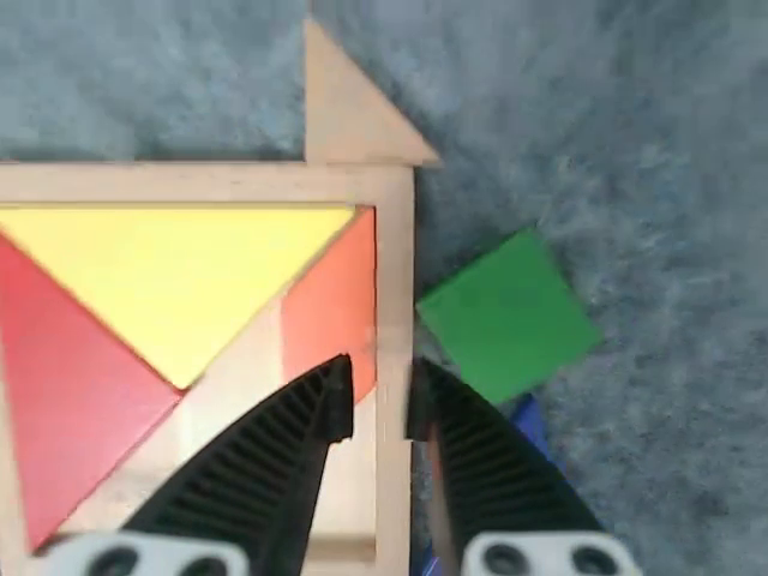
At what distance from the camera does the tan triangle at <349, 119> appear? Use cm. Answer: 14.2 cm.
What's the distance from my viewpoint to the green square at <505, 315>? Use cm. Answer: 14.3 cm.
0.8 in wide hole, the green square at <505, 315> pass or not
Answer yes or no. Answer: No.
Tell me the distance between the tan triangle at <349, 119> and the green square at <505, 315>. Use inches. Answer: 2.6 in.
